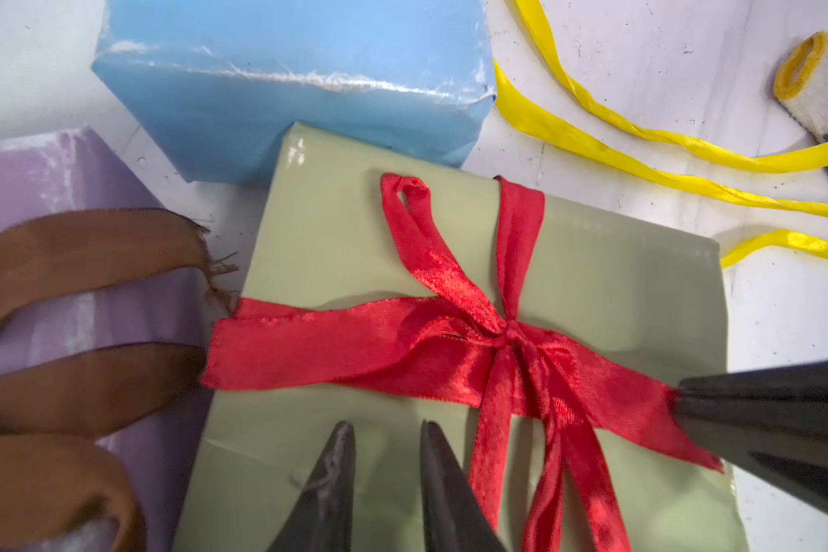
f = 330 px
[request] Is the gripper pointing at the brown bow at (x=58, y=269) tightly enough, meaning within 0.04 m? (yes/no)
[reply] no
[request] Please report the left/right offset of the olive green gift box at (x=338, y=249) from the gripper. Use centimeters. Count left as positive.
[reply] 1.8
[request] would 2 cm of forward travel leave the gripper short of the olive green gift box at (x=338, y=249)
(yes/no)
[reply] yes
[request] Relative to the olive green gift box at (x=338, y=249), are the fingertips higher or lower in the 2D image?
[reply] lower
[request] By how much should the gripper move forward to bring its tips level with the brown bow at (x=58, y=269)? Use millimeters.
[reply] 10
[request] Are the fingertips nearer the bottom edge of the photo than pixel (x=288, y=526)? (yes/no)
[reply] no
